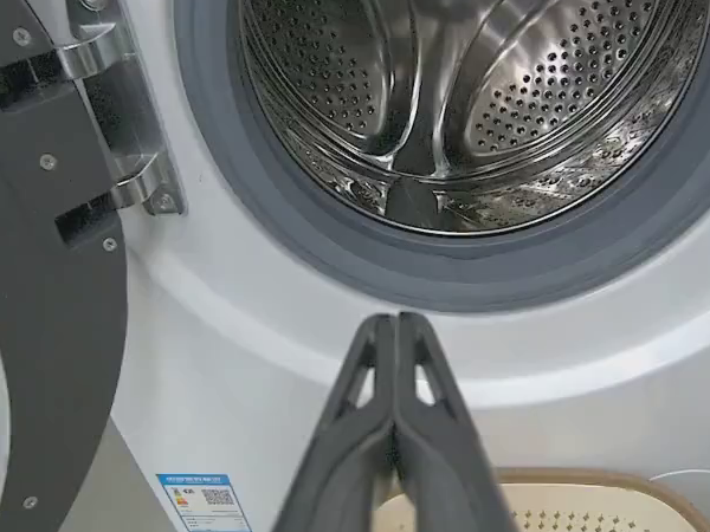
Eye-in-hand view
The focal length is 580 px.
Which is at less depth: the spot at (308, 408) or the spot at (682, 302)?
The spot at (682, 302), it seems.
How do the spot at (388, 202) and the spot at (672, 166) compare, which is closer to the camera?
the spot at (672, 166)
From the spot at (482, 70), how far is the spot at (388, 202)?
approx 4.9 inches
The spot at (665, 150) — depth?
14.6 inches.
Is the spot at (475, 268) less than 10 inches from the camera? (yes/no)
No
